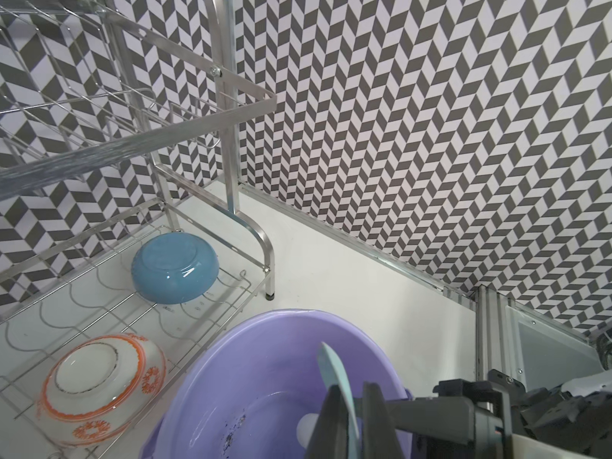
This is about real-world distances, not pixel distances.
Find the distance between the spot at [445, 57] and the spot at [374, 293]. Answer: About 0.412 m.
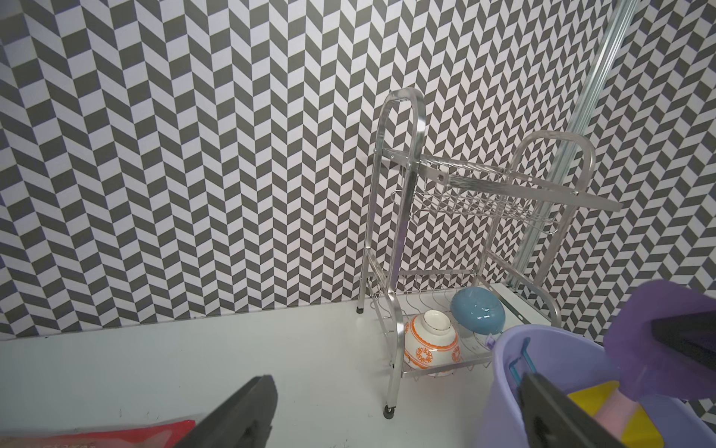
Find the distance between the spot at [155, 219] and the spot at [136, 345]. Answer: About 0.200 m.
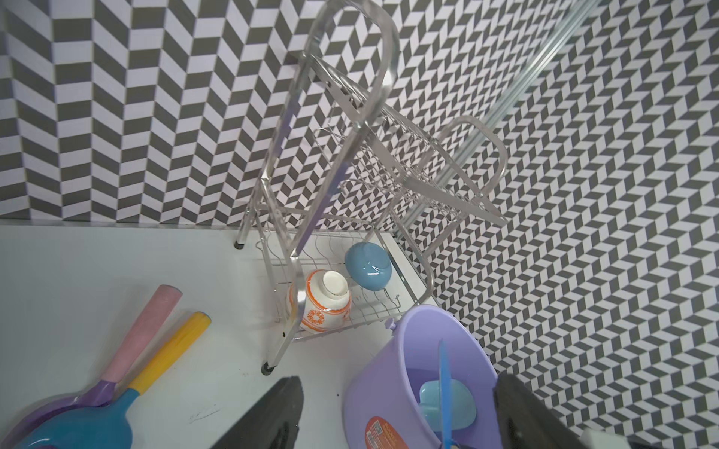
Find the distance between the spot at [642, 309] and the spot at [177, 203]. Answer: About 0.932 m.
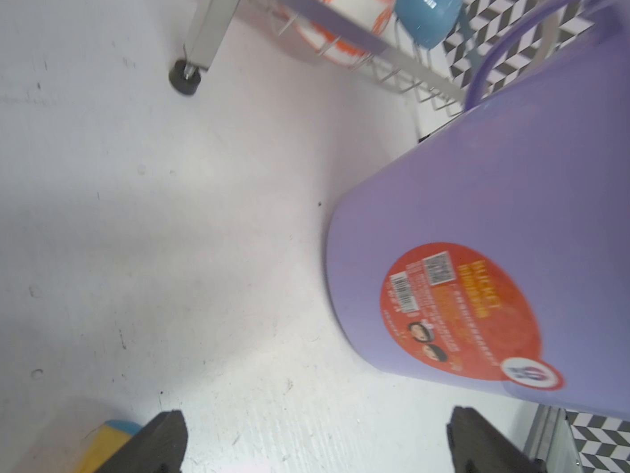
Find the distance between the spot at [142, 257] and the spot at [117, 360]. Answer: About 0.045 m.
